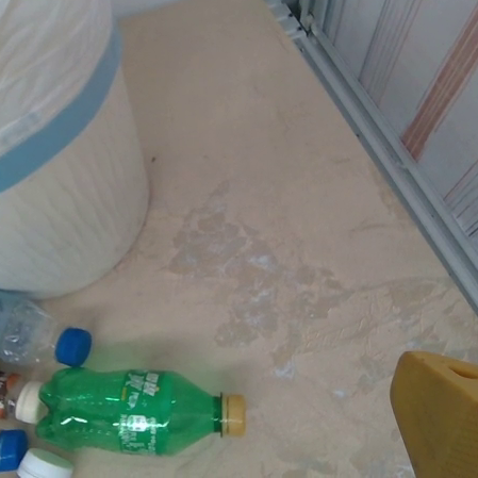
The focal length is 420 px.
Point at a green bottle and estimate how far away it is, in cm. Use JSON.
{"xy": [133, 411], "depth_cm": 30.6}
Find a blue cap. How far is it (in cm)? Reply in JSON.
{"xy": [73, 344], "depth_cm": 35.4}
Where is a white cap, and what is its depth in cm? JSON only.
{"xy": [29, 411], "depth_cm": 34.5}
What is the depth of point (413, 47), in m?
0.430
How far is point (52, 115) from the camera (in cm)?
22.4
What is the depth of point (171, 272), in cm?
41.6
